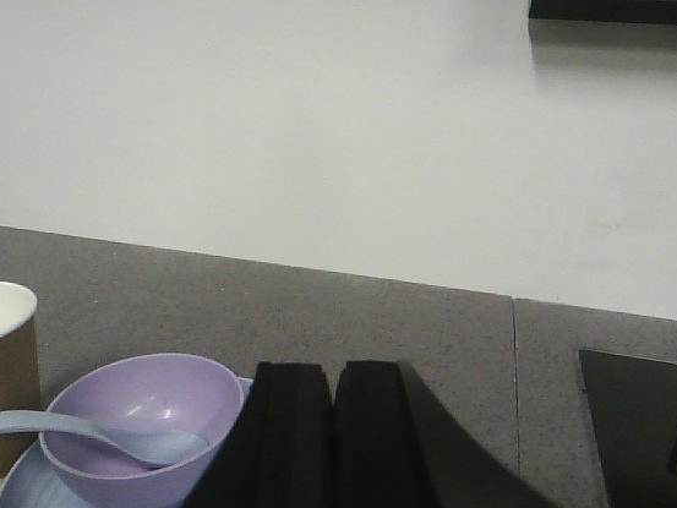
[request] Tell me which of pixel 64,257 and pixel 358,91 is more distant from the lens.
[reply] pixel 64,257
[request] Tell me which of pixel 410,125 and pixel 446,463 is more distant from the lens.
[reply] pixel 410,125
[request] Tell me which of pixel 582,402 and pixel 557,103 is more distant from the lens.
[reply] pixel 557,103
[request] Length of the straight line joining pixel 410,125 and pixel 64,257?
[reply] 18.2 inches
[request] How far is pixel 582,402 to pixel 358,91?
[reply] 15.2 inches
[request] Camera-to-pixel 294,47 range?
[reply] 26.1 inches
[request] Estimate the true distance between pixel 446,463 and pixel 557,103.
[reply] 23.8 inches
